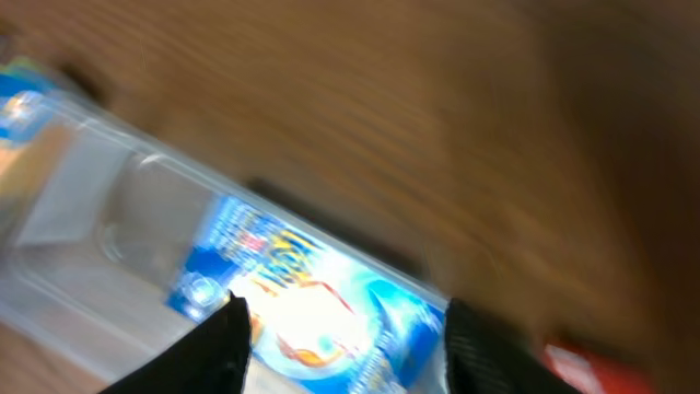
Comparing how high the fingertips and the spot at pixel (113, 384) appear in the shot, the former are higher.
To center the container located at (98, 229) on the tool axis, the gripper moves 8.6 inches to the left and 3.3 inches down.
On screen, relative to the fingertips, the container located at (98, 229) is higher.
